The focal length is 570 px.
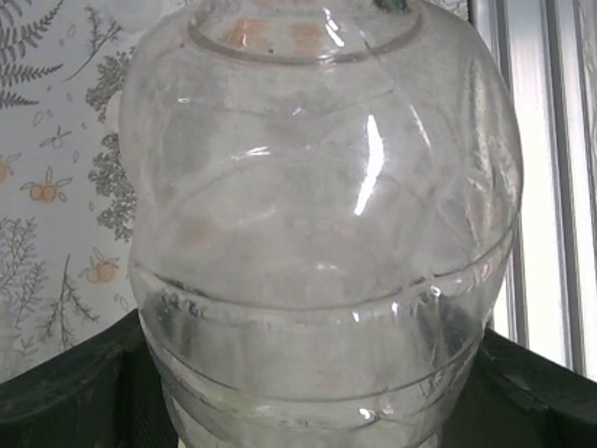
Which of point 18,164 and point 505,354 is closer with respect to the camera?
point 505,354

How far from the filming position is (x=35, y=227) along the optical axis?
34.1 cm

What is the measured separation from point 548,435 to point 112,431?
0.07 m

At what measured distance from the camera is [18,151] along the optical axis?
0.35 metres

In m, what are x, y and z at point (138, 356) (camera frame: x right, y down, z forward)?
(-0.030, 0.025, 0.105)

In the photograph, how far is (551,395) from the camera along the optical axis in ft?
0.26

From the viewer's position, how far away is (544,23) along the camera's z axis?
335 millimetres

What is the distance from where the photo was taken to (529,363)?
9.2 cm

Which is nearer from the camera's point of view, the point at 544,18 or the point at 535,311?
the point at 535,311

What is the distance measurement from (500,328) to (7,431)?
0.957 ft

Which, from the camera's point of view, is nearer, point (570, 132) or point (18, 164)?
point (570, 132)

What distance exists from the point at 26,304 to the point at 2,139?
0.341 feet

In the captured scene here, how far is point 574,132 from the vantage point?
32.4cm

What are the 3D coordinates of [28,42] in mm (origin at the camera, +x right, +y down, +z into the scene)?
(-172, -115, 359)

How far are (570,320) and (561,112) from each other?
0.391 feet

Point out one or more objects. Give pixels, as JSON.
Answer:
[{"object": "clear unlabelled bottle", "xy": [320, 272]}]

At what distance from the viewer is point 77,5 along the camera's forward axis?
1.180 feet

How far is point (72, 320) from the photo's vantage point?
0.33 meters
